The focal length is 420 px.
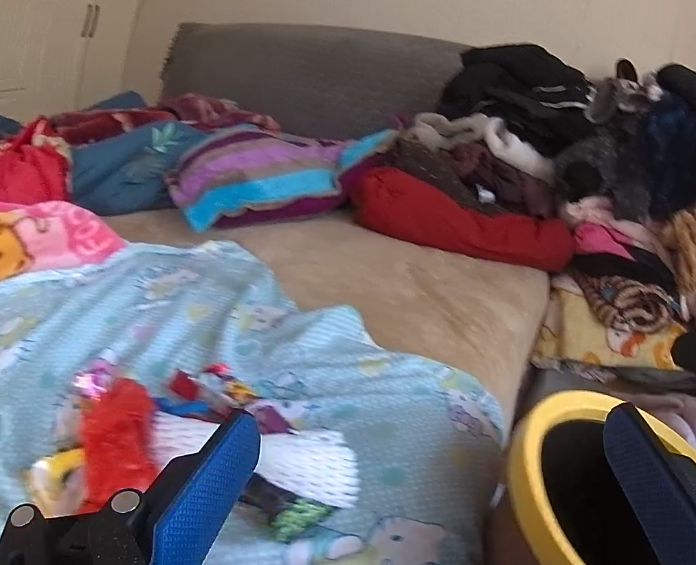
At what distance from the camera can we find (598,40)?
4.255 feet

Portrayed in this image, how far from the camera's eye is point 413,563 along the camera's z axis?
0.774ft

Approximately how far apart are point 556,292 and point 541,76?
0.65 metres

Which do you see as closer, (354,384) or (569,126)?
(354,384)

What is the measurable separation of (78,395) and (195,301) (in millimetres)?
198

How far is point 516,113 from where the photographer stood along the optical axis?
971 mm

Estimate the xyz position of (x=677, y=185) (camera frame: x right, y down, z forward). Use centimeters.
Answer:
(71.0, -22.9, 70.4)

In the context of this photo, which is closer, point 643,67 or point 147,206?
point 147,206

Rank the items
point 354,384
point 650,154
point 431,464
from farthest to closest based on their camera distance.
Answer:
point 650,154
point 354,384
point 431,464

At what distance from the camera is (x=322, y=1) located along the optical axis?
176.5 cm

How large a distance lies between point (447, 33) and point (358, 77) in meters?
0.45

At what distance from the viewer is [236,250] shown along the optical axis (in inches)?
27.92

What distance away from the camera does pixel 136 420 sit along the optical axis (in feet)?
0.75

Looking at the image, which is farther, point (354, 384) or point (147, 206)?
point (147, 206)

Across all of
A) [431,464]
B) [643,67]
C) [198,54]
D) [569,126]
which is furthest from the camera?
[198,54]

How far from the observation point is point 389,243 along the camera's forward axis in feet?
2.92

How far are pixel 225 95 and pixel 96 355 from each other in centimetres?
177.6

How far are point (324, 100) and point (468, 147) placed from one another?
0.89 m

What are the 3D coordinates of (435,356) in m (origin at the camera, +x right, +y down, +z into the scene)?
(0.104, 0.089, 0.495)

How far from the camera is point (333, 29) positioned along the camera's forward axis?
1.68 meters

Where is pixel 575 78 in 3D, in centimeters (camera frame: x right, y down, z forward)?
(66.3, -64.1, 104.7)

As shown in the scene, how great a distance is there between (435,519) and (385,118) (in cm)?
151.5

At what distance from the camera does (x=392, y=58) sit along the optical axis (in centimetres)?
152.1
